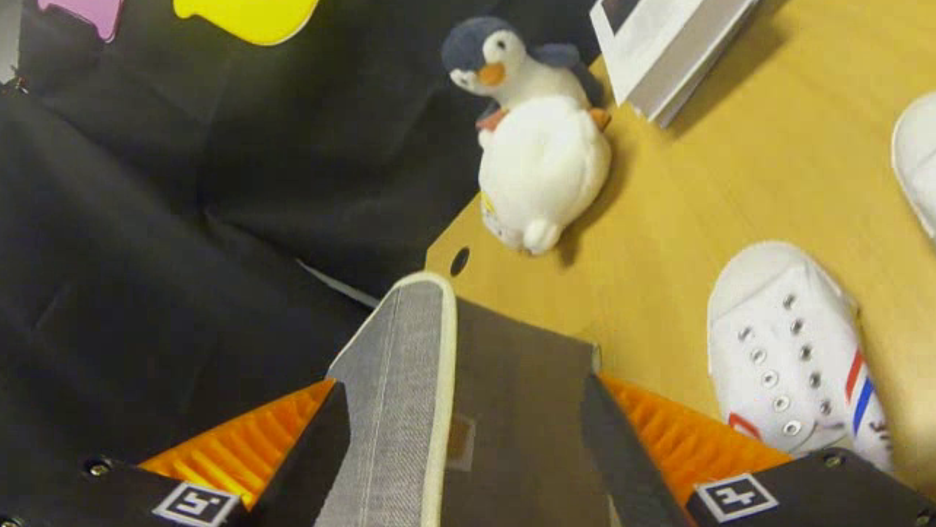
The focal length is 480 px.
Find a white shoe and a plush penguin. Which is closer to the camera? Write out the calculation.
White shoe: at (804, 327), depth ~ 17.0 cm
Plush penguin: at (505, 72), depth ~ 54.0 cm
Depths: 17.0 < 54.0
Closer to the camera: white shoe
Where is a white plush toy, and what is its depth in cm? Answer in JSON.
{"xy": [544, 167], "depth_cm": 46.3}
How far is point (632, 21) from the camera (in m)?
0.44
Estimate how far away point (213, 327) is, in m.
0.88
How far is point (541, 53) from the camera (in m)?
0.55
